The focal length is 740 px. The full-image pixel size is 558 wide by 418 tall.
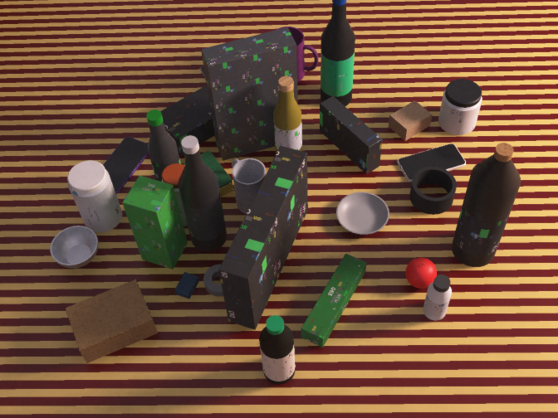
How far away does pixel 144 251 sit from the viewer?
1497 mm

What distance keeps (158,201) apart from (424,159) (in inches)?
24.59

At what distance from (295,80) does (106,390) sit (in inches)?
28.67

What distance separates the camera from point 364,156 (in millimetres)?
1606

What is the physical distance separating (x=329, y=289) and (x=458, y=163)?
44.9cm

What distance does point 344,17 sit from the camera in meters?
1.581

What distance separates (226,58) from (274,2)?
2.032 ft

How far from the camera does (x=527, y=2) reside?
196.8 cm

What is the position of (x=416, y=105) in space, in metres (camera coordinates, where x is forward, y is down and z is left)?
(1.707, -0.239, -0.318)

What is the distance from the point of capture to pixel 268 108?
159.6cm

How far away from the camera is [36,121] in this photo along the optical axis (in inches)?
70.04

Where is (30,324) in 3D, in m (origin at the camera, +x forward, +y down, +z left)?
(1.451, 0.228, 0.490)

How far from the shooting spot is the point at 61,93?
183.3 centimetres

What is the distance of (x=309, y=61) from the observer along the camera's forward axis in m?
1.866

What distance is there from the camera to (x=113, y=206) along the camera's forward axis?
60.43 inches

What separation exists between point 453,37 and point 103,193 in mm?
992

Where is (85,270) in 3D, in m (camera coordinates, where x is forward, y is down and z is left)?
(1.520, 0.128, 0.398)

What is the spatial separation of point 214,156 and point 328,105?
0.284 metres
